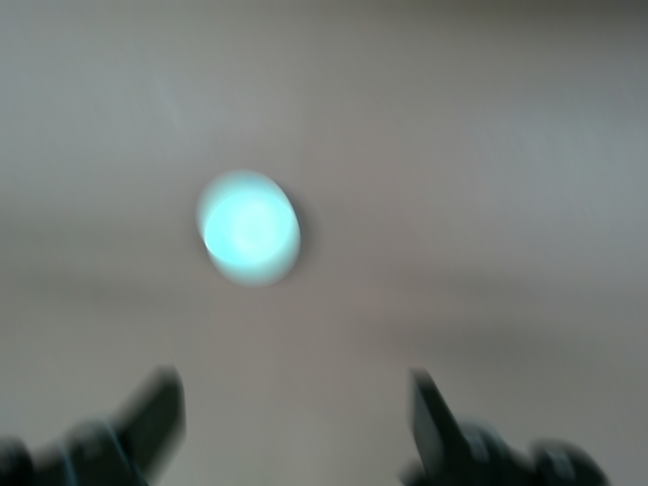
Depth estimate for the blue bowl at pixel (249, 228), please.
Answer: About 52.6 centimeters.
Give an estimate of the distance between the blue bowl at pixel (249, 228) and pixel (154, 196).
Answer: About 13.6 centimeters.
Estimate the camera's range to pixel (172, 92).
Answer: About 50.3 centimeters.
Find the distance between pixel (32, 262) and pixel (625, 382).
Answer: About 85.4 centimeters.
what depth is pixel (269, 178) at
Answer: About 51.9 centimeters.
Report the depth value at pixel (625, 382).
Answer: About 55.2 centimeters.
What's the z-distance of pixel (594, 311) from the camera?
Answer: About 53.8 centimeters.
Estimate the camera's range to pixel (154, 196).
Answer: About 52.6 centimeters.
